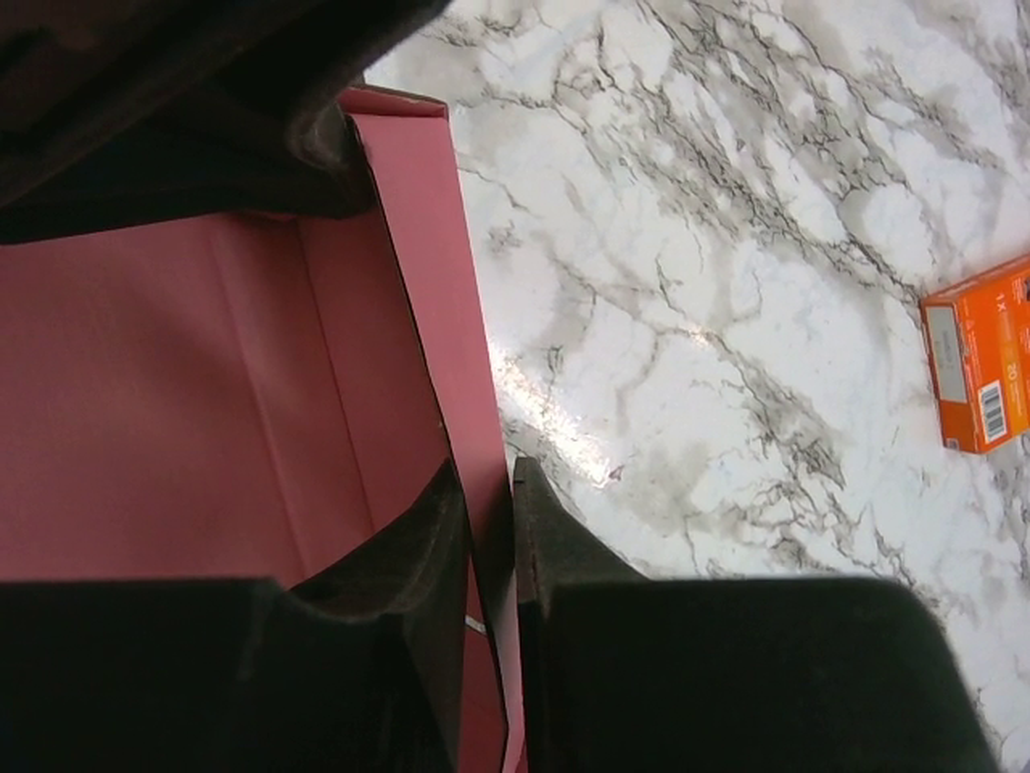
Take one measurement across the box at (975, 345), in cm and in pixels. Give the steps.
True size: about 10.6 cm
Edge pixels: (975, 276), (975, 453)
Size in the image = 453 - 276 = 177 px
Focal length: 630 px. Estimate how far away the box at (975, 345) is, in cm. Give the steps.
Distance = focal length * true size / size in the image = 630 * 10.6 / 177 = 37.7 cm
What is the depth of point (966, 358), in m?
0.365
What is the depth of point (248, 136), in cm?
9.5
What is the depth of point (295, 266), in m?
0.185
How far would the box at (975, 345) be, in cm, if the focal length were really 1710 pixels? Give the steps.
Distance = focal length * true size / size in the image = 1710 * 10.6 / 177 = 102.4 cm
